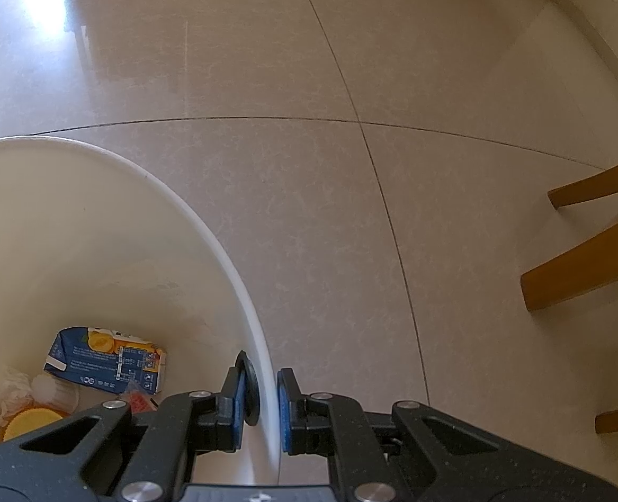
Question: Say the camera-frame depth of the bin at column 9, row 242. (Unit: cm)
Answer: ~16.5 centimeters

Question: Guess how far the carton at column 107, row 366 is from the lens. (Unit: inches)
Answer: ~12.2 inches

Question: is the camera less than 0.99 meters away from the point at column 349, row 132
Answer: yes

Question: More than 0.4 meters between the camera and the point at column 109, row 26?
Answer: yes

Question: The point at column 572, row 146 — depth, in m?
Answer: ~0.756 meters

